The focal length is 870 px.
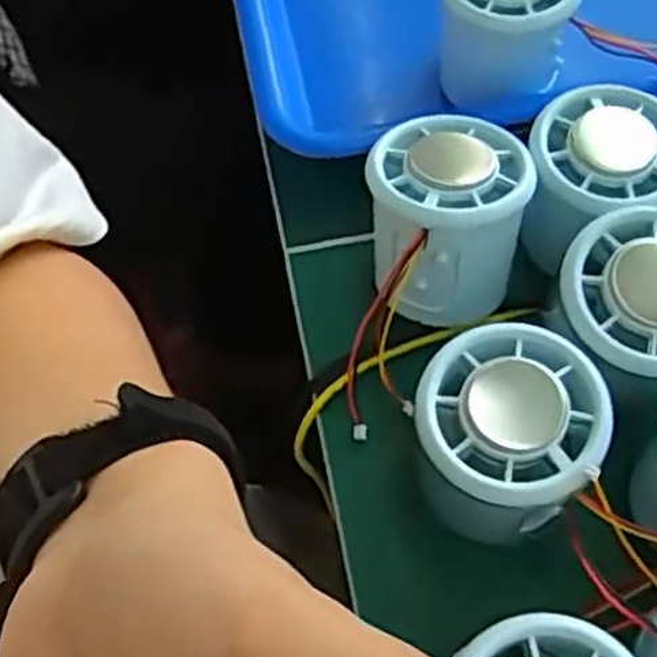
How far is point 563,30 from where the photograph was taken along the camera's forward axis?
332mm

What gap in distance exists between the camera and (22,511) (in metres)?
0.21

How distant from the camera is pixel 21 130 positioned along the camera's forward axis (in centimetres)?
34.8

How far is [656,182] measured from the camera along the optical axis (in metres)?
0.29

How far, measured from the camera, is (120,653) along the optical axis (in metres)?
0.16

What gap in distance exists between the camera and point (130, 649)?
0.514 feet

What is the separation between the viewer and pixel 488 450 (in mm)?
247

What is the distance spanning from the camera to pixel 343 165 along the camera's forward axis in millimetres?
357

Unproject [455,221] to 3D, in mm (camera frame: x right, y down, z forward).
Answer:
(42, -34, 276)

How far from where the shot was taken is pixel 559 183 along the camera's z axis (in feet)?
0.96

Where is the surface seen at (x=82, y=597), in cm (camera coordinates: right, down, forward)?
(-4.9, 5.5, 17.8)

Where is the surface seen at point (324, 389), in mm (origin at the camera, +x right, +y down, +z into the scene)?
(0, 23, 317)
